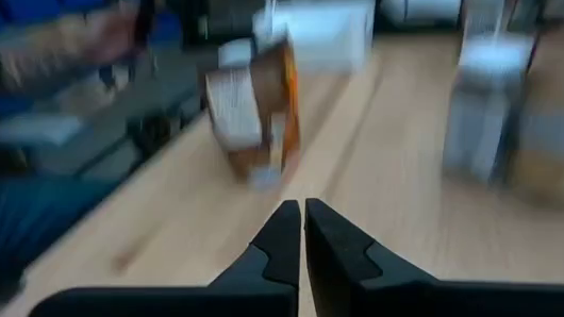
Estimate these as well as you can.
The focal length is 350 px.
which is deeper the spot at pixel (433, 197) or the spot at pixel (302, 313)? spot at pixel (433, 197)
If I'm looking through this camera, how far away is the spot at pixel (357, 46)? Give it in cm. 55.1
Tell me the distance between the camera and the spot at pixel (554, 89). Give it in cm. 23.1
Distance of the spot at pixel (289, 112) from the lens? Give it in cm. 37.0
